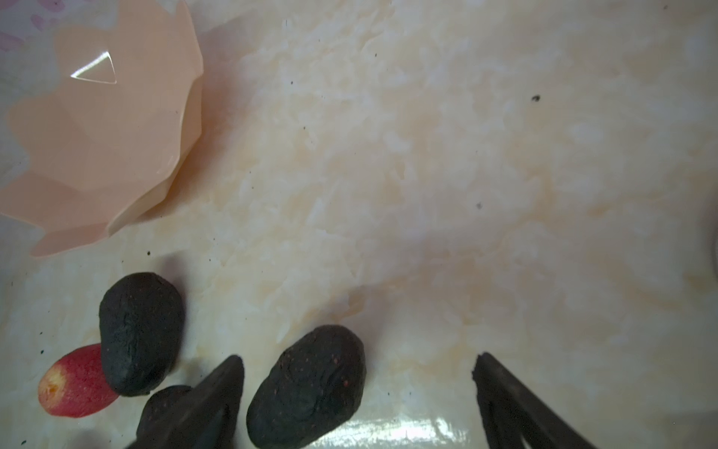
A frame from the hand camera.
Query: fingertips to the avocado at <143, 304> under 420 millimeters? (yes/no)
Result: Yes
Query: Lateral offset direction of the red fruit relative to the TCP: left or right? Answer in a sentence.
Result: To grasp the red fruit, the jaws have to slide left.
Query: Ignoring left-right and up-down, how far ahead of the fingers along the gripper's pointing direction is the red fruit, in millimetres? No need to be exact. Answer in a sentence.
Result: The forward distance from the fingertips along the approach axis to the red fruit is 63 millimeters.
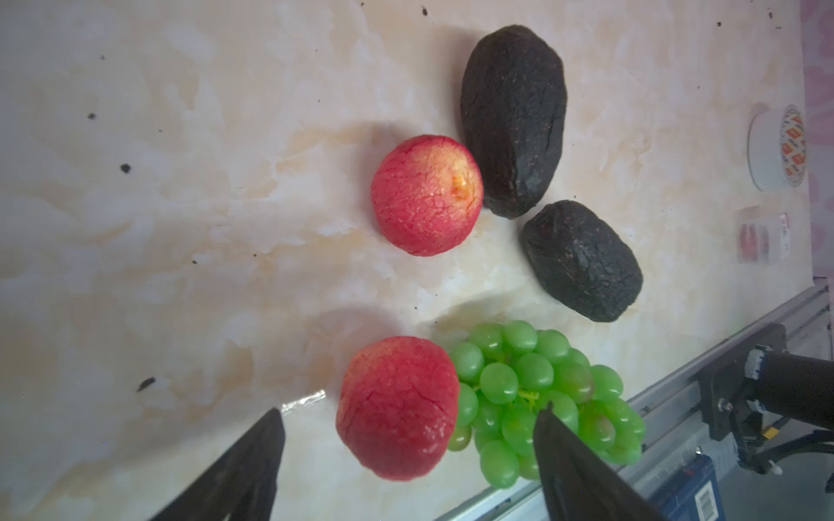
Query: fingertips to the avocado at <514, 96> under 270 millimeters? (yes/no)
Result: Yes
Query: Ignoring left-right and up-down, how far ahead of the fingers along the gripper's pointing direction is the red fruit at <401, 387>, in millimetres? No need to be exact. Answer in a sentence.
Result: The forward distance from the fingertips along the approach axis to the red fruit at <401, 387> is 20 millimeters.
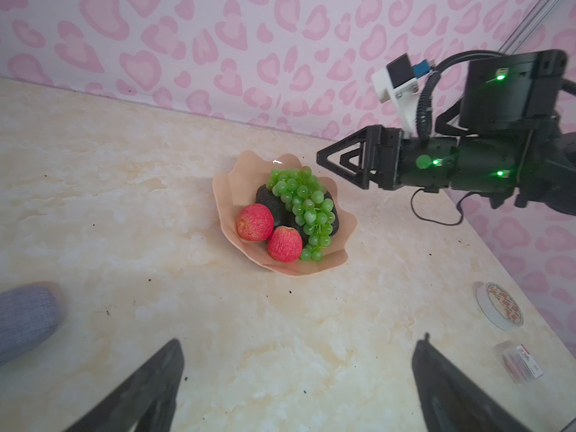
Query: fingertips to the fruit bowl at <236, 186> under 700 millimeters? (yes/no)
Result: Yes
Query: Ignoring left-right and up-down, how far ahead of the fingers along the gripper's pointing direction is the red fruit at <255, 219>, in millimetres? No need to be exact. Answer in a sentence.
Result: The forward distance from the fingertips along the approach axis to the red fruit at <255, 219> is 256 millimeters.
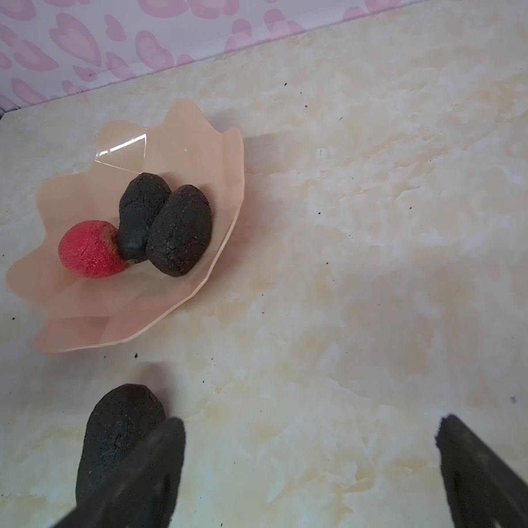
Query: fingertips to the avocado at <180, 232> under 400 millimeters? (yes/no)
Result: Yes
Query: Ignoring left-right and up-down, how far ahead of the fingers along the gripper's pointing direction is the fruit bowl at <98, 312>, in millimetres? No need to be exact. Answer in a sentence.
Result: The forward distance from the fingertips along the approach axis to the fruit bowl is 174 millimeters.
